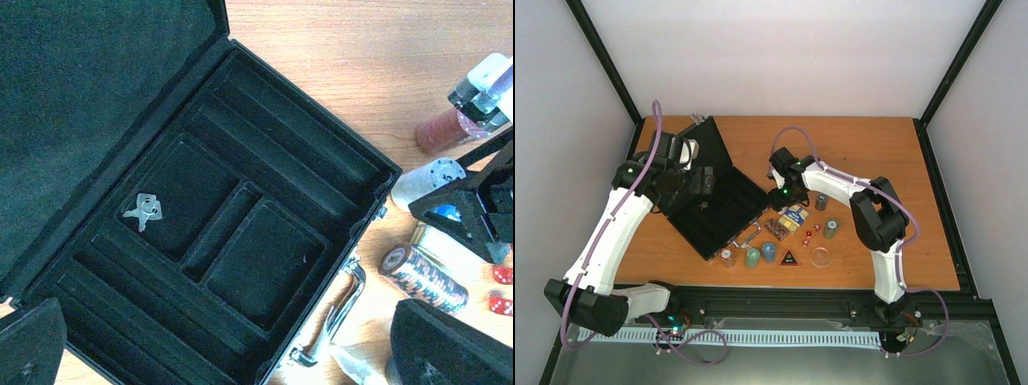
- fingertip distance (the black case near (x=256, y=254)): 238 millimeters
